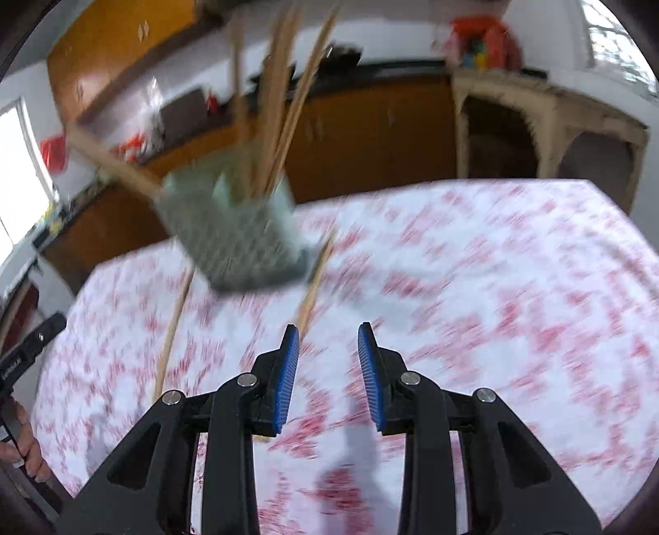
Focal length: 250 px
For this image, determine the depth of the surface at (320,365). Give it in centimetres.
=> Approximately 20.1 centimetres.
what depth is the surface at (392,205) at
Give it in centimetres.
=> Approximately 34.8 centimetres.
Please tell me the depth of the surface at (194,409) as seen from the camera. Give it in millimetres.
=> Approximately 63 millimetres.
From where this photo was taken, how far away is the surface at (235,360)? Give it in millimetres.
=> Approximately 220 millimetres.
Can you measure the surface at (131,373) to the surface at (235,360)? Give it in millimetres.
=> Approximately 163 millimetres.
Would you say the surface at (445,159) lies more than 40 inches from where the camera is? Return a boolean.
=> True
